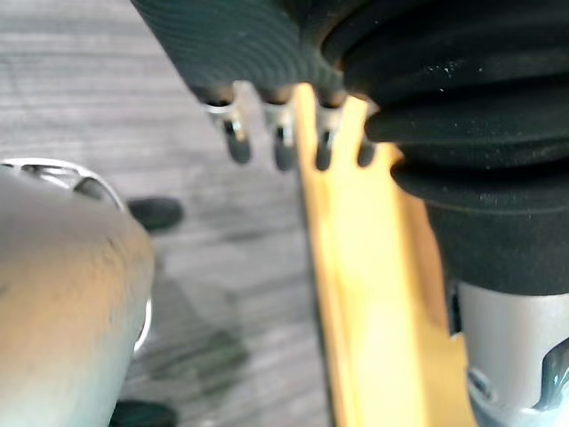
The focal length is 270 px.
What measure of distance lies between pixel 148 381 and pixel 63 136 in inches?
18.50

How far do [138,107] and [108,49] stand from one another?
0.117m

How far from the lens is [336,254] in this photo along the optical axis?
42.4 centimetres

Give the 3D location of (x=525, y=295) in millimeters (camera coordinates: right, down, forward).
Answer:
(66, 22, 77)

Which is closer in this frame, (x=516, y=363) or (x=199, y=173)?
(x=516, y=363)

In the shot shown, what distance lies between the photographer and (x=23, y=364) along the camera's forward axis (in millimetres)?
90

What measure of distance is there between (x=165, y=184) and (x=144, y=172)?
4.3cm

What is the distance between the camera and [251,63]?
0.273 feet

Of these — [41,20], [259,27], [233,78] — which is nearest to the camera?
[259,27]

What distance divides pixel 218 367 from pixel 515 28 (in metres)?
0.632

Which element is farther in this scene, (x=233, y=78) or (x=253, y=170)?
(x=253, y=170)

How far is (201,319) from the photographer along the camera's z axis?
1.770ft

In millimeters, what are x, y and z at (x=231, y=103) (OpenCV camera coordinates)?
(-27, -50, 116)

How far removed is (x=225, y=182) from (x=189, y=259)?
172 mm

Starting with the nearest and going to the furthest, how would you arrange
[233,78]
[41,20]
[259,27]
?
[259,27] → [233,78] → [41,20]

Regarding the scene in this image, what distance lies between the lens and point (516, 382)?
0.103 meters

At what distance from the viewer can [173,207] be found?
52.8cm

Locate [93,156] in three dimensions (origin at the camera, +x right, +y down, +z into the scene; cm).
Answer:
(-36.2, -11.6, 48.7)

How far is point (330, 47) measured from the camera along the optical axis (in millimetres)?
67

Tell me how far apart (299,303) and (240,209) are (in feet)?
0.824

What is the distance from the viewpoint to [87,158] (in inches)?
19.03

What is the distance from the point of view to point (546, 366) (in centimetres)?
9.7

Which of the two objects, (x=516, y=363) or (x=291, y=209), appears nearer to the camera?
(x=516, y=363)
